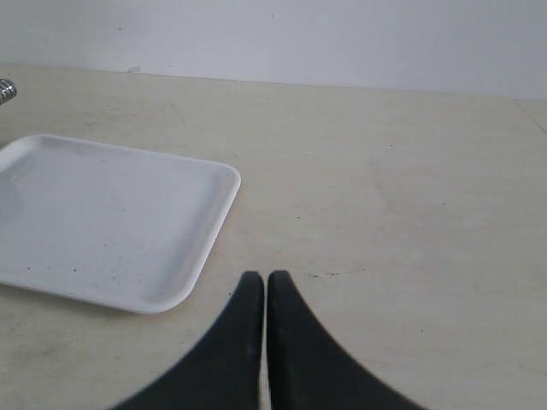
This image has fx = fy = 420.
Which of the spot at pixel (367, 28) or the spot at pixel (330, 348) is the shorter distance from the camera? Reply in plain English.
Out of the spot at pixel (367, 28) and the spot at pixel (330, 348), closest to the camera is the spot at pixel (330, 348).
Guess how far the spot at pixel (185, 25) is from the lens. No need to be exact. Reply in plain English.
The distance from the camera to the spot at pixel (185, 25) is 0.61 m.
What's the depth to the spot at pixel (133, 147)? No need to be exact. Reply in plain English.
Looking through the camera, the spot at pixel (133, 147) is about 0.49 m away.
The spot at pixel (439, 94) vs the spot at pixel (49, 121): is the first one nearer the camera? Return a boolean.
False
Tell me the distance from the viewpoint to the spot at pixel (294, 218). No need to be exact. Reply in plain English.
From the lens, the spot at pixel (294, 218) is about 0.40 m away.
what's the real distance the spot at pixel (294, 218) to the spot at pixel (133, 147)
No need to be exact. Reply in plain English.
From the spot at pixel (294, 218) to the spot at pixel (133, 147) it is 0.22 m.
